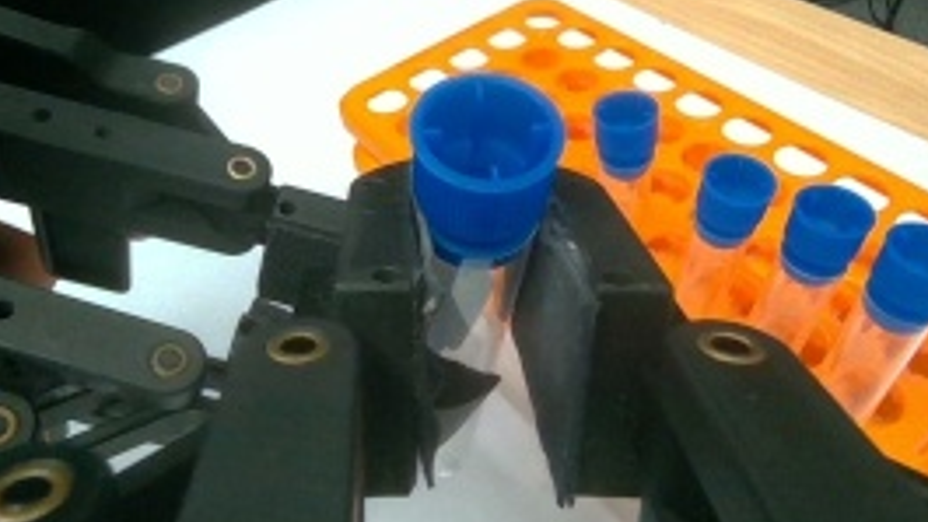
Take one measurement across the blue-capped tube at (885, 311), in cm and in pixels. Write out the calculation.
Real span ~ 1.4 cm
Edges: (863, 295), (922, 339)
Span in pixels = sqrt((922 - 863)**2 + (339 - 295)**2) = 74 px
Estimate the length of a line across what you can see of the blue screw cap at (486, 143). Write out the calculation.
Real span ~ 1.8 cm
Edges: (486, 75), (486, 257)
Span in pixels = 257 - 75 = 182 px
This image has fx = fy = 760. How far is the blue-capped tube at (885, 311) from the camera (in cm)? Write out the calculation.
Distance from the camera = focal length * real span / span in pixels = 760 * 1.4 / 74 = 14.4 cm
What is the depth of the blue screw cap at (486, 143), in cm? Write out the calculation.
Distance from the camera = focal length * real span / span in pixels = 760 * 1.8 / 182 = 7.5 cm
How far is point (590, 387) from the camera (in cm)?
7.4
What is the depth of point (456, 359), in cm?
9.1
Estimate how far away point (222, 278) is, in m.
0.331
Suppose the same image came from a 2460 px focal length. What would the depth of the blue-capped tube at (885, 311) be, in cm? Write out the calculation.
Distance from the camera = focal length * real span / span in pixels = 2460 * 1.4 / 74 = 46.5 cm
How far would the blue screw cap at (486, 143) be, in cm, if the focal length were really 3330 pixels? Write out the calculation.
Distance from the camera = focal length * real span / span in pixels = 3330 * 1.8 / 182 = 32.9 cm
